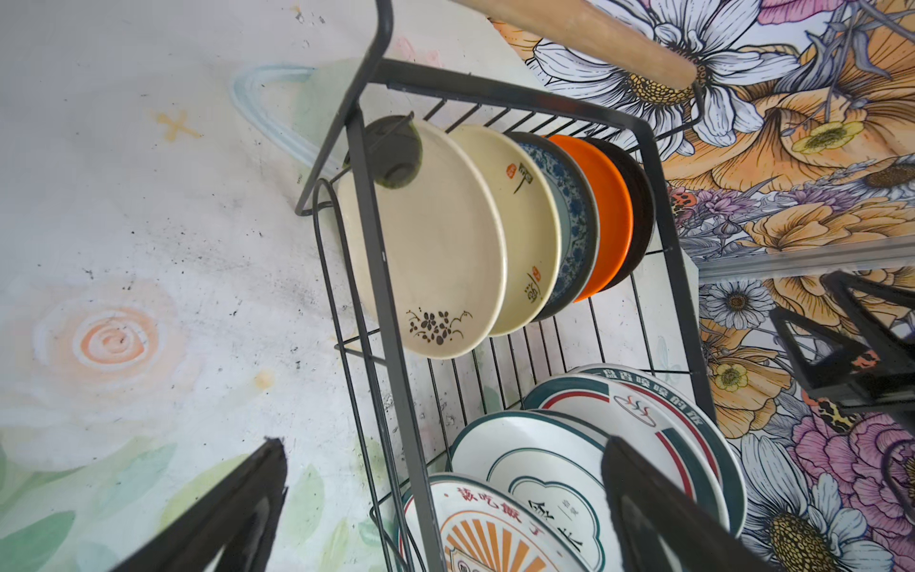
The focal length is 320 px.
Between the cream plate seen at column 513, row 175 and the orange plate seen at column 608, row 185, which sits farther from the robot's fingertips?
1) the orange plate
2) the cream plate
1)
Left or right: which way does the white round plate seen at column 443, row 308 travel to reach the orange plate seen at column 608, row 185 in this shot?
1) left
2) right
2)
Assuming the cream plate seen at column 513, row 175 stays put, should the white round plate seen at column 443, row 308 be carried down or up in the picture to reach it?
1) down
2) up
2)
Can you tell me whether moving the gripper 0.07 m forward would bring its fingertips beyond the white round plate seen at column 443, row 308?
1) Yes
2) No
2)
